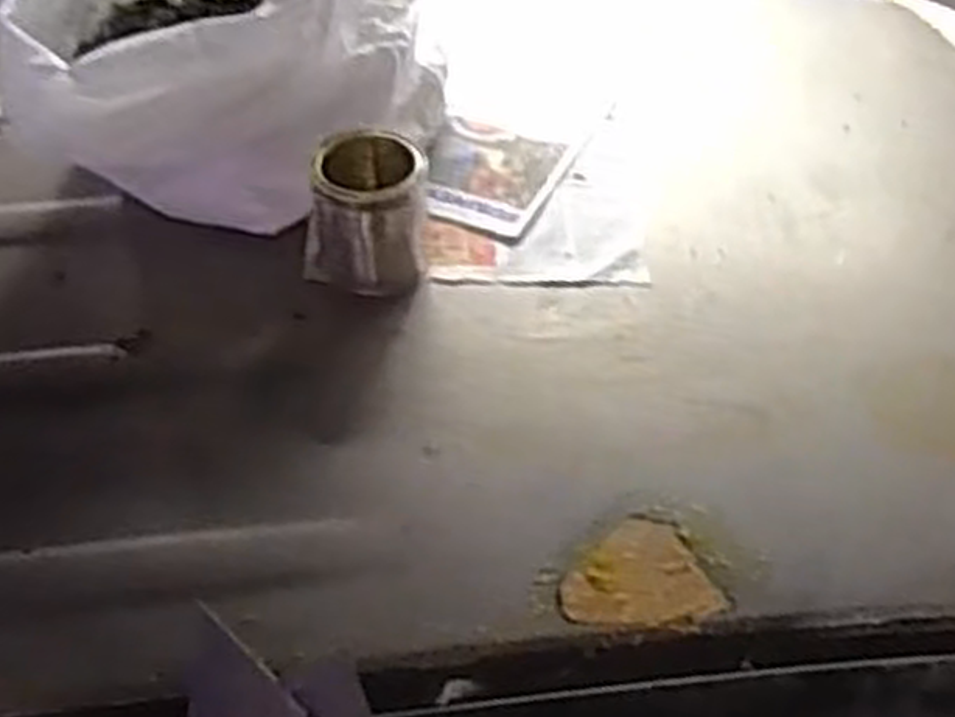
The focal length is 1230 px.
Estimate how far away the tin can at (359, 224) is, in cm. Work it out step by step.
Opposite edges: (366, 130), (366, 297)
Actual size ≈ 15.1 cm
Size in pixels = 297 - 130 = 167 px
Distance = focal length · actual size / size in pixels = 1230 · 15.1 / 167 = 111.2 cm
